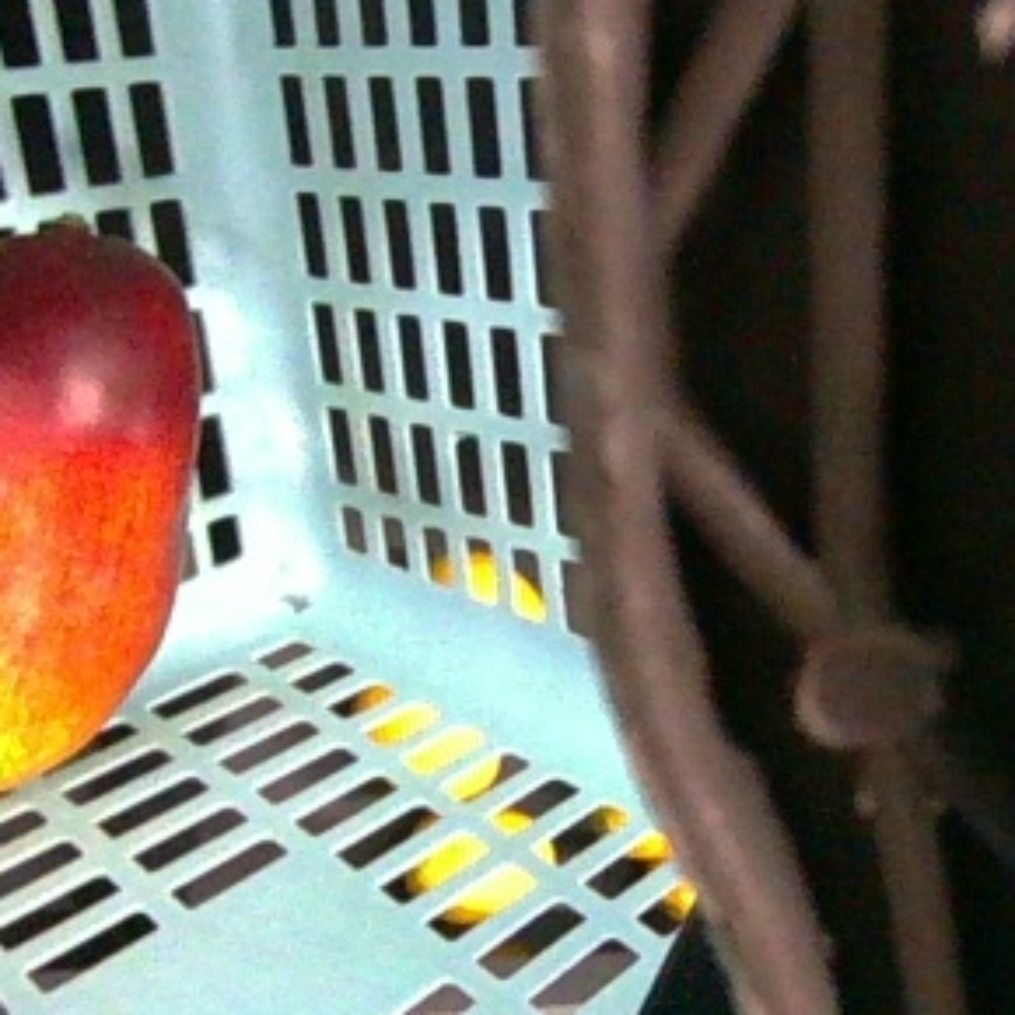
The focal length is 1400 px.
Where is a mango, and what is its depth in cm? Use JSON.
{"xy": [26, 509], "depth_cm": 25.1}
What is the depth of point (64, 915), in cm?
26.7
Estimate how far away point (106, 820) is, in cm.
29.1
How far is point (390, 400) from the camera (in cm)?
32.2
